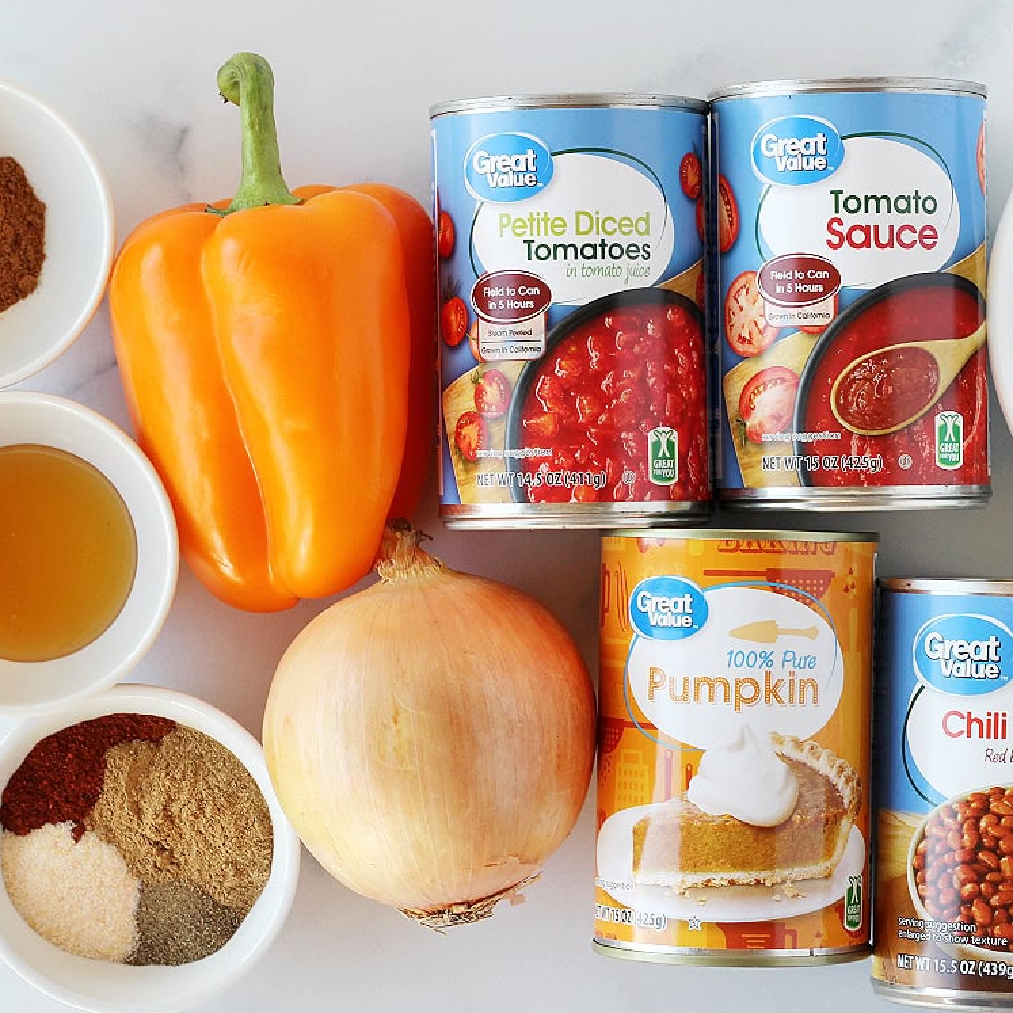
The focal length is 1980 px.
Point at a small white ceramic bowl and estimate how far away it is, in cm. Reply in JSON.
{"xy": [109, 975], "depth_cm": 53.9}
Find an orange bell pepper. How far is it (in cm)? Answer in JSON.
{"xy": [280, 366], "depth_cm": 50.3}
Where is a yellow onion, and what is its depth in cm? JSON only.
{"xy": [431, 737], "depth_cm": 49.4}
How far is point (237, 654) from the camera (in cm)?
55.9
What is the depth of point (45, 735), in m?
0.537
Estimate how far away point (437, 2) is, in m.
0.558
